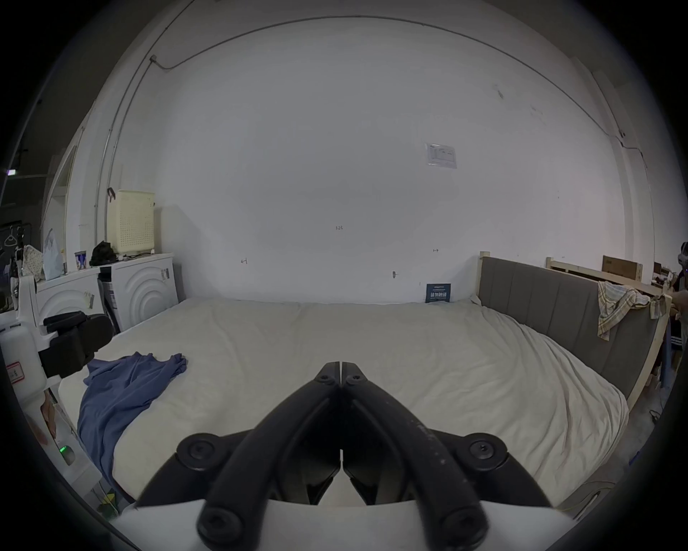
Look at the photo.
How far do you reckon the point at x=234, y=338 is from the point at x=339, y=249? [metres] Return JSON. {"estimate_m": 0.766}
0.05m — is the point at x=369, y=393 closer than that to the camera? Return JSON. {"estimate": false}
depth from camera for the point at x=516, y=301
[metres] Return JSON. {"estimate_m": 0.752}
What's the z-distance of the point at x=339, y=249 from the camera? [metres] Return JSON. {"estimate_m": 1.215}
